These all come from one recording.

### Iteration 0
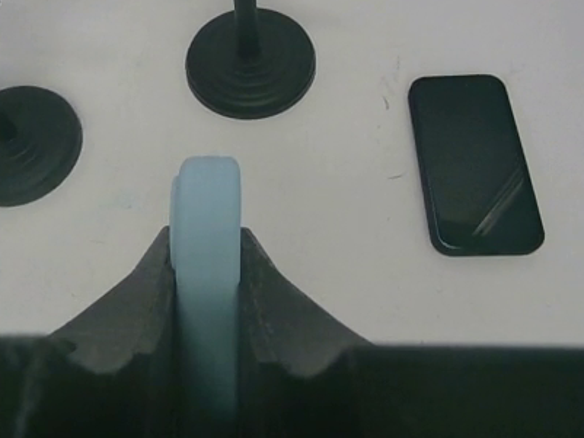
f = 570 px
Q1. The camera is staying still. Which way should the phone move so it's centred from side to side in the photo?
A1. Left.

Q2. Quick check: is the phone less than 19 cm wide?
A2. Yep.


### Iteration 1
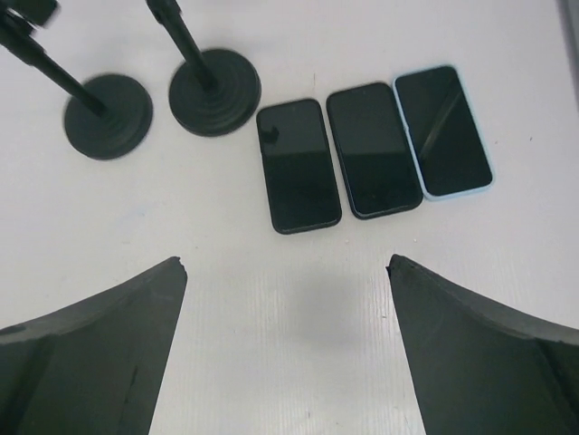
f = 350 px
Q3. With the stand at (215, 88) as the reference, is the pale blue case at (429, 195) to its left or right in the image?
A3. Right.

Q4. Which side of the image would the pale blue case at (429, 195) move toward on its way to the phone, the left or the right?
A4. Left.

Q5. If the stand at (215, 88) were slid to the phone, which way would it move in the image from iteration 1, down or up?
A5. Down.

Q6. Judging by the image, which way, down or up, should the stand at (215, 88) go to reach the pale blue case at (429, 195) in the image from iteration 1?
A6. Down.

